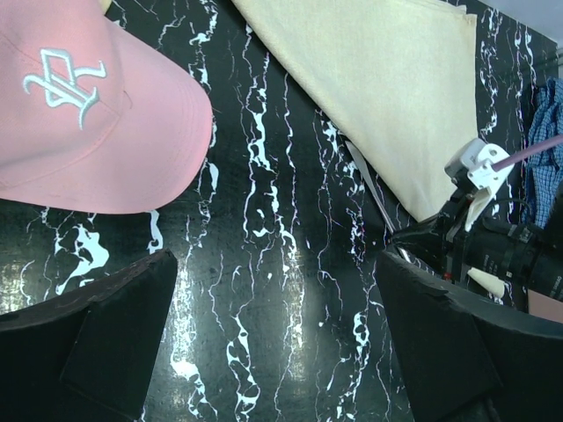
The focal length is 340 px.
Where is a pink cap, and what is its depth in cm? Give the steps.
Position in the image: (106, 122)
Opposite edges: (106, 18), (106, 213)
Size in the image = 213 - 18 = 195 px
Real size ~ 14.6 cm
Depth = focal length * real size / size in the image = 340 * 14.6 / 195 = 25.5 cm
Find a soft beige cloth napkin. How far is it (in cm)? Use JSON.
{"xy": [385, 66], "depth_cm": 46.6}
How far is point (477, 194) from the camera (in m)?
0.316
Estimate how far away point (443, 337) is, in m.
0.092
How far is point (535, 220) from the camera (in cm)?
60.6
